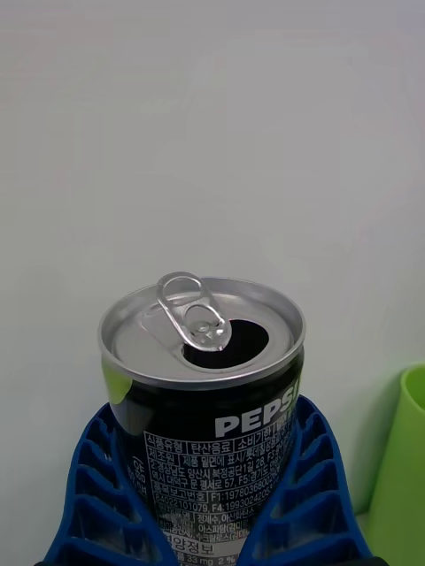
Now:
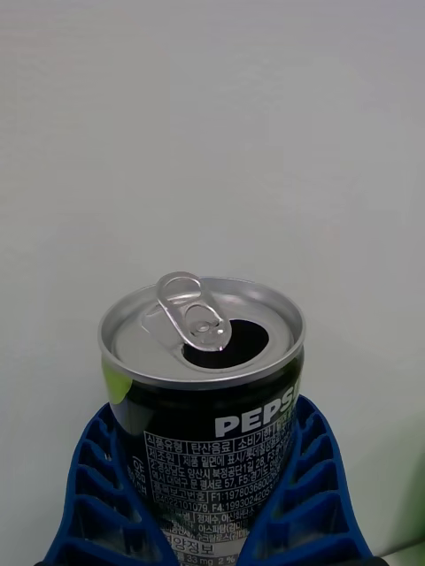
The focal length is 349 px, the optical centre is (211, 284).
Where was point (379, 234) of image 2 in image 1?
[317, 242]
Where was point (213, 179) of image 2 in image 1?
[202, 199]
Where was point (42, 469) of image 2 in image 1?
[60, 425]
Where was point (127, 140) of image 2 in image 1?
[145, 170]
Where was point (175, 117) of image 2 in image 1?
[178, 156]
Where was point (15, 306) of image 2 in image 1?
[55, 286]
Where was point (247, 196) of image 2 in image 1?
[225, 212]
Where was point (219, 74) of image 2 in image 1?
[207, 130]
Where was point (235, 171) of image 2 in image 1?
[217, 193]
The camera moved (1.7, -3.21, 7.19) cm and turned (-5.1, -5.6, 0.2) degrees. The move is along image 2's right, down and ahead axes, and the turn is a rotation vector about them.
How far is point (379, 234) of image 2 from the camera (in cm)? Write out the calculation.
Same point in image 1: (317, 242)
Lens distortion: small
Corrected for the turn = (317, 242) rotated by (5.1, 5.6, -0.2) degrees = (357, 207)
Disparity in y = 207 - 234 = -27 px
Pixels from centre = 207 - 284 = -77 px
Depth = (focal length × move down - pixels from centre × move ahead) / disparity = (349 × (-3.21) - (-77) × 7.19) / (-27) = (-1120.29 - (-553.63)) / (-27) = -566.66 / (-27) = 21.0 cm
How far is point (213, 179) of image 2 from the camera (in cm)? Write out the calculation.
Same point in image 1: (202, 199)
Lens distortion: small
Corrected for the turn = (202, 199) rotated by (5.1, 5.6, -0.2) degrees = (236, 165)
Disparity in x = 236 - 213 = 23 px
Pixels from centre = 236 - 211 = 25 px
Depth = (focal length × move right - pixels from centre × move ahead) / disparity = (349 × 1.7 - 25 × 7.19) / 23 = (593.3 - 179.75) / 23 = 413.55 / 23 = 18.0 cm
